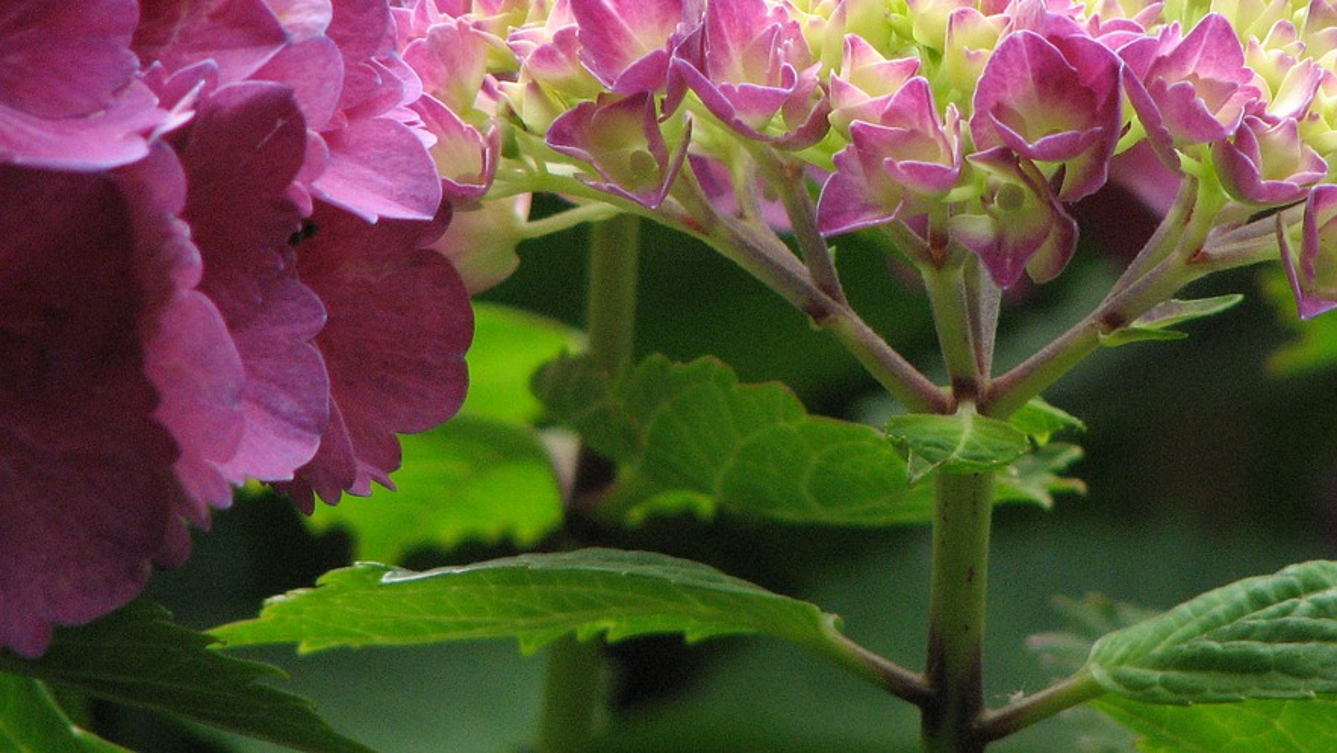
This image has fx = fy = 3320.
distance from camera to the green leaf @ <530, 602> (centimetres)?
32.2
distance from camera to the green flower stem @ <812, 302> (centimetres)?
32.5
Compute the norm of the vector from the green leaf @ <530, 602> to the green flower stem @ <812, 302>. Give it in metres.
0.040
